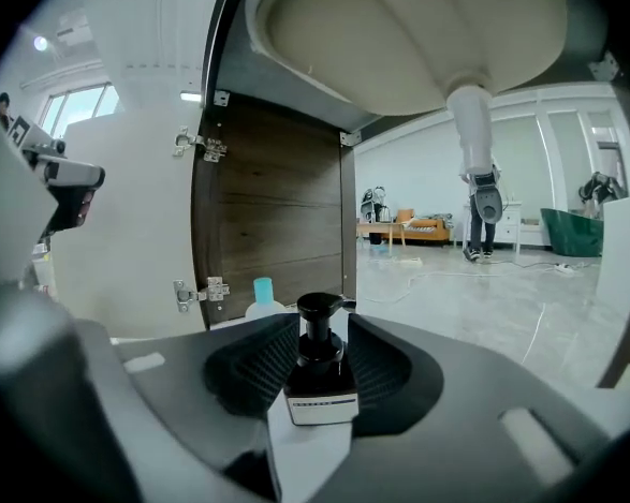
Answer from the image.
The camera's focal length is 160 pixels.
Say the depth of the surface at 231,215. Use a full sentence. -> From the lens, the surface at 231,215 is about 31.9 cm away.
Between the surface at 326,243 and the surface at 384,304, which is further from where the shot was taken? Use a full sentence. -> Checking the surface at 384,304 against the surface at 326,243, the farther from the camera turns out to be the surface at 384,304.
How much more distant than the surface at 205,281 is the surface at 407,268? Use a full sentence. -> The depth offset of the surface at 407,268 relative to the surface at 205,281 is 118.9 cm.
